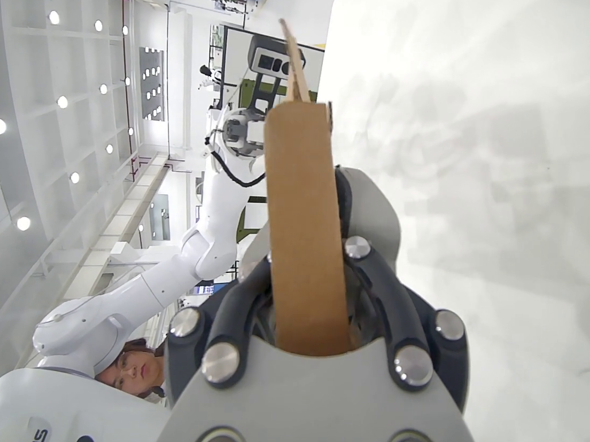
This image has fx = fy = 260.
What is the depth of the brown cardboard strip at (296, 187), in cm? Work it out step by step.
Real size ≈ 2.3 cm
Endpoints: (267, 191), (335, 184)
Apparent size = √((335 − 267)² + (191 − 184)²) = 68 px
Depth = focal length × real size / apparent size = 260 × 2.3 / 68 = 8.8 cm
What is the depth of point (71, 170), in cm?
443.3
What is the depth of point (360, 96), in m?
0.453
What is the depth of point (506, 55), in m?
0.211
